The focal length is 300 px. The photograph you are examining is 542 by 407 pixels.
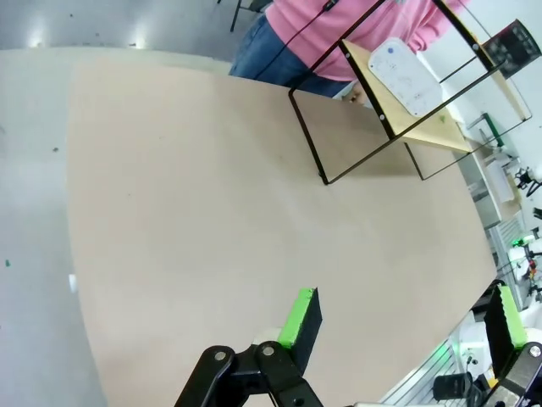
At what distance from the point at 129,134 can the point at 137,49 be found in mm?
1452

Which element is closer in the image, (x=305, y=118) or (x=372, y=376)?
(x=372, y=376)

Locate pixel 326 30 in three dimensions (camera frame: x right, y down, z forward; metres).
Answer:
(0.124, -0.475, 0.666)

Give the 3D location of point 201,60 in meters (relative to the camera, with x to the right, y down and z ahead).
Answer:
(-0.467, -0.983, 1.687)

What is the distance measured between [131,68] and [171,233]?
0.291 meters

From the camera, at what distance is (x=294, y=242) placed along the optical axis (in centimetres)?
48.8

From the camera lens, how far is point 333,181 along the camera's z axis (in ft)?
2.010

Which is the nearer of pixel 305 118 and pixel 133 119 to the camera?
pixel 133 119

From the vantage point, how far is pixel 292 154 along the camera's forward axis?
1.925 feet

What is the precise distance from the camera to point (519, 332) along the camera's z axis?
0.275ft

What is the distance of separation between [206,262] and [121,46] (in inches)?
62.22

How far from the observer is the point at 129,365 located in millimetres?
273

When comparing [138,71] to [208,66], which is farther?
[208,66]

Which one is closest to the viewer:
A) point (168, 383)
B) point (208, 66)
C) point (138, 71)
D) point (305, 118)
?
point (168, 383)

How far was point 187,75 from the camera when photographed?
49.1 cm

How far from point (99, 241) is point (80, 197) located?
6.1cm

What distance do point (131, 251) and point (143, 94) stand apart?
250mm

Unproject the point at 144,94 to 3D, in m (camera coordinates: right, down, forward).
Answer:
(-0.206, -0.193, 0.417)

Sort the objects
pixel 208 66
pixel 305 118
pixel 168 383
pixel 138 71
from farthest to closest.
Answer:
pixel 208 66 > pixel 305 118 > pixel 138 71 > pixel 168 383

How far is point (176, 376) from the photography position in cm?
29.6

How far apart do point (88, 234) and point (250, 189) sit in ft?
0.840

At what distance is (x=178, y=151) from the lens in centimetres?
42.2

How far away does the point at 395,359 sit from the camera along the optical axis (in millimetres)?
520
